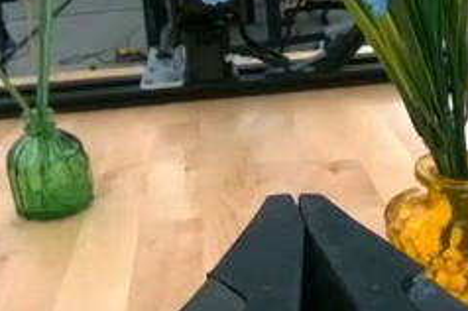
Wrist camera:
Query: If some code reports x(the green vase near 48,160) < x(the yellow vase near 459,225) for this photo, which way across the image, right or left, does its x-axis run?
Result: right
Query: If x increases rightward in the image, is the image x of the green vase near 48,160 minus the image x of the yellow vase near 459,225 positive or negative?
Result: negative
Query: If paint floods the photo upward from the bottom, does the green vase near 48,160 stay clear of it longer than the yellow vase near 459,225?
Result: yes
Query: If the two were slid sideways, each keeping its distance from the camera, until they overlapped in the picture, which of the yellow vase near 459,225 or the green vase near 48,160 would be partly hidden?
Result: the green vase
